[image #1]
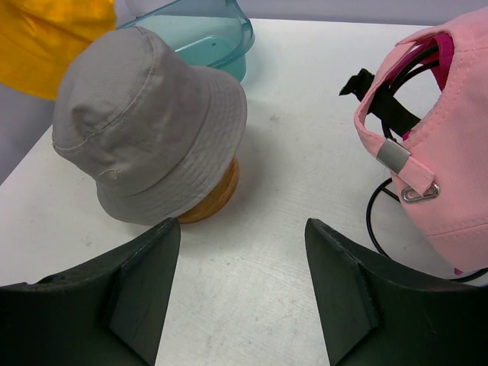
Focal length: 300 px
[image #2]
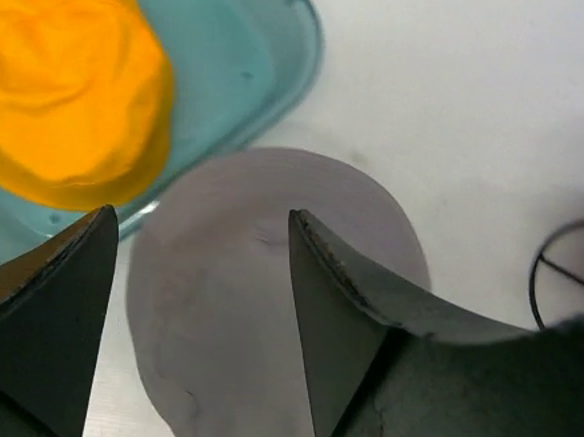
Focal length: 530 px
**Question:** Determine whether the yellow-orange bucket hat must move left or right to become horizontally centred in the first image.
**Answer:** right

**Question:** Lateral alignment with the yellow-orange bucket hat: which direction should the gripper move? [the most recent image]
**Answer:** left

